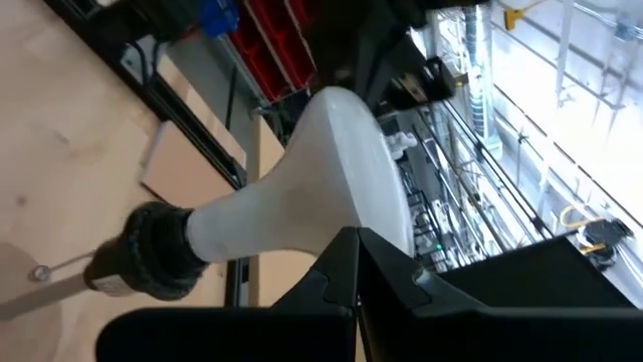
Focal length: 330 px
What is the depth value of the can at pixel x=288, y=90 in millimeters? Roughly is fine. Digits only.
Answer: not visible
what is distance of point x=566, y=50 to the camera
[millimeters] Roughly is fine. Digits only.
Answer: 3189
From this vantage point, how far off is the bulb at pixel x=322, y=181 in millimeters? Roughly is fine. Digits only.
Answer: 132
